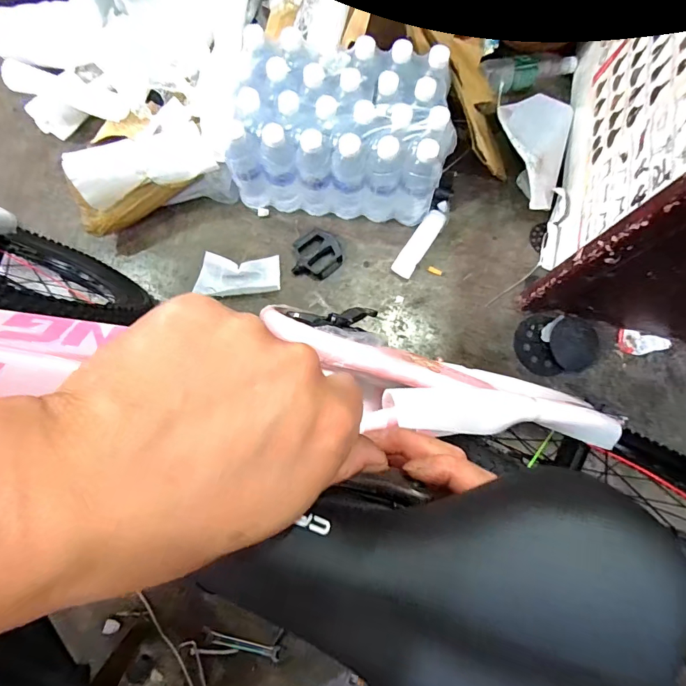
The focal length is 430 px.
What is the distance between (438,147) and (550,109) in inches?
18.21

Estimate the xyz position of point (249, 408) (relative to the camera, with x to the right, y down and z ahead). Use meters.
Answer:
(-0.030, 0.021, 0.139)

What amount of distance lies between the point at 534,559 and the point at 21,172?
3.718 feet

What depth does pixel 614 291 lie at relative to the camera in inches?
27.93

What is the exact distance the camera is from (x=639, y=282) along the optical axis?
677mm

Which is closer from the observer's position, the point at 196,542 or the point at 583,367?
the point at 196,542

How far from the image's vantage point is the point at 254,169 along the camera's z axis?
745 millimetres

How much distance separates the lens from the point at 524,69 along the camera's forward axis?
0.90m

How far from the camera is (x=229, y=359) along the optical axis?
14.5 cm

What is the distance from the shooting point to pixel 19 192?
883mm

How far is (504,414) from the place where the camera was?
0.41m

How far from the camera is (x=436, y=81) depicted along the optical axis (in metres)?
0.70

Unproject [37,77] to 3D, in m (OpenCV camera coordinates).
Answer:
(-0.607, -0.526, 0.849)

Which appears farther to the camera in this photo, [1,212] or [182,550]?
[1,212]

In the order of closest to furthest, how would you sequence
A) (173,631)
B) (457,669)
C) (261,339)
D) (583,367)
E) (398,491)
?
(261,339) → (457,669) → (398,491) → (173,631) → (583,367)

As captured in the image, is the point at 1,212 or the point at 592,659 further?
the point at 1,212

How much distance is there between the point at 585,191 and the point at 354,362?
24.38 inches

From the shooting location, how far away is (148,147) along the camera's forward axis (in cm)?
77.9

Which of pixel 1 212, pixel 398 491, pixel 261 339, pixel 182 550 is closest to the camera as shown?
pixel 182 550

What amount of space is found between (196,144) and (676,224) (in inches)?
29.54

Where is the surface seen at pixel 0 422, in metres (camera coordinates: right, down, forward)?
(-0.093, 0.021, 0.116)

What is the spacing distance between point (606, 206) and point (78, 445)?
0.81m

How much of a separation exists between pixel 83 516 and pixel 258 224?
833mm
